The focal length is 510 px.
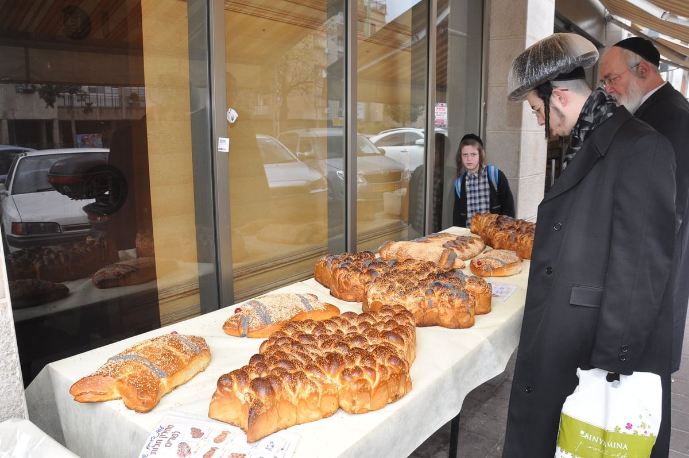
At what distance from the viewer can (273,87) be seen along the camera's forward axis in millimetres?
3857

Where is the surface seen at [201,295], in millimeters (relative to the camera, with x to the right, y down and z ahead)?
(-1011, 468, 3588)

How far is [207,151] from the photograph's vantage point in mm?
3393

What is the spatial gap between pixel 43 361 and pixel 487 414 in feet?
9.12

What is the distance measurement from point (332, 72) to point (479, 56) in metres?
2.86

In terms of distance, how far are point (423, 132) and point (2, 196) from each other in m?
4.15

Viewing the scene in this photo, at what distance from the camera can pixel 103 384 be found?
167cm

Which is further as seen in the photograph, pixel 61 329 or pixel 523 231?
pixel 523 231

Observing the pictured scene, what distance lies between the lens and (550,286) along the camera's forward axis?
78.6 inches

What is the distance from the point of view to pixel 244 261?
3.88 metres

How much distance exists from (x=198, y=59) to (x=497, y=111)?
14.0ft

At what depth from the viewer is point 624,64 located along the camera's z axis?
3398 mm

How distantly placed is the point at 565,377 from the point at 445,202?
4.36 m

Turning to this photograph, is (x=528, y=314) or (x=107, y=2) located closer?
(x=528, y=314)

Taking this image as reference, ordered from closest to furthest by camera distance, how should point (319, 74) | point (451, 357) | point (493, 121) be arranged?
point (451, 357), point (319, 74), point (493, 121)

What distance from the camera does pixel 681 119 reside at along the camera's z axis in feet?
9.34

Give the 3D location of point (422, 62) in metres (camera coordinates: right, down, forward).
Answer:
(0.84, -1.79, 5.48)

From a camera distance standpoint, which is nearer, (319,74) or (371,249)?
(319,74)

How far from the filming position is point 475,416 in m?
3.44

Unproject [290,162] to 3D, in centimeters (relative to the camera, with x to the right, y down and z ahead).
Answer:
(-44, -54, 412)

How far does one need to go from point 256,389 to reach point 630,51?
10.7 feet

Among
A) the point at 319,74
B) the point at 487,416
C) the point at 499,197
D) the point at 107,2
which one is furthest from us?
the point at 499,197

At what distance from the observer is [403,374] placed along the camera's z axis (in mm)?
1699
